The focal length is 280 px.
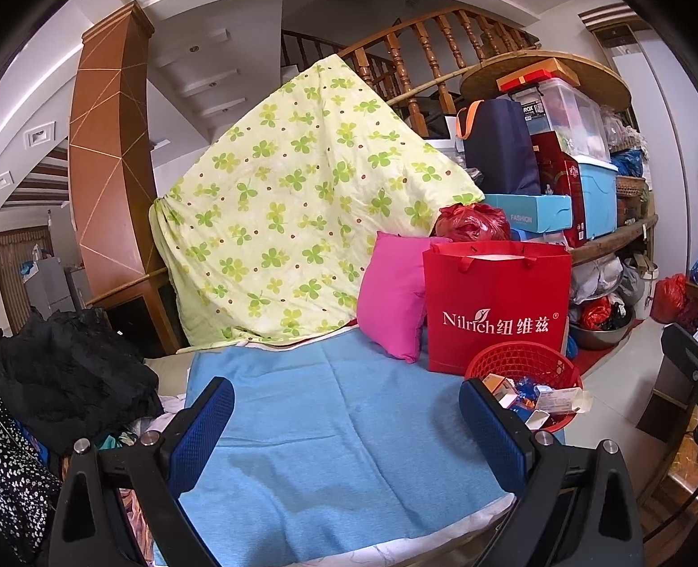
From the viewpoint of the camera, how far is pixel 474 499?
0.328 metres

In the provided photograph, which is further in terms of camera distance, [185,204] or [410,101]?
[410,101]

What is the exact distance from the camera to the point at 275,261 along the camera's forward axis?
1.254 meters

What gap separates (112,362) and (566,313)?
128.8 centimetres

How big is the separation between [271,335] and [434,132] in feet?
4.756

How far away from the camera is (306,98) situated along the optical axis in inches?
46.49

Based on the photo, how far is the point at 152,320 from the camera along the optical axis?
1013mm

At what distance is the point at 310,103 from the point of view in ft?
3.876

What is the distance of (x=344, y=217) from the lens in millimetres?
1119

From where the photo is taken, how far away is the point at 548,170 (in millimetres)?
720

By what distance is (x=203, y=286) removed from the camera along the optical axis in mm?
1100

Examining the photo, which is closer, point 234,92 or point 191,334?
point 191,334

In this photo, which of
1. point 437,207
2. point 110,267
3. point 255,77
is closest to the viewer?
point 437,207

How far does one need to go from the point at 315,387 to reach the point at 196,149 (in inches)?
182.66

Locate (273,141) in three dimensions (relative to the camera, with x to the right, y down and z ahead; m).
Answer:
(-0.362, -0.701, 1.188)

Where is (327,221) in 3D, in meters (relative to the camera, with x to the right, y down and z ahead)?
(-0.100, -0.292, 1.266)

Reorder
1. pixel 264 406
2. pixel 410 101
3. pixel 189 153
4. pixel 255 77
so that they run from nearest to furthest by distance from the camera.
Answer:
pixel 264 406, pixel 410 101, pixel 255 77, pixel 189 153

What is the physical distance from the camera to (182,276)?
1.145m

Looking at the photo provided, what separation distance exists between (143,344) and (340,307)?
978mm

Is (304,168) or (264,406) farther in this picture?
(304,168)

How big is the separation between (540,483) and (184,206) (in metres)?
1.459

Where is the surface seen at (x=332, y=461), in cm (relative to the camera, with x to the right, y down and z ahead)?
(-3.2, 35.4, 46.8)

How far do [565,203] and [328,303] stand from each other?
102.7 centimetres
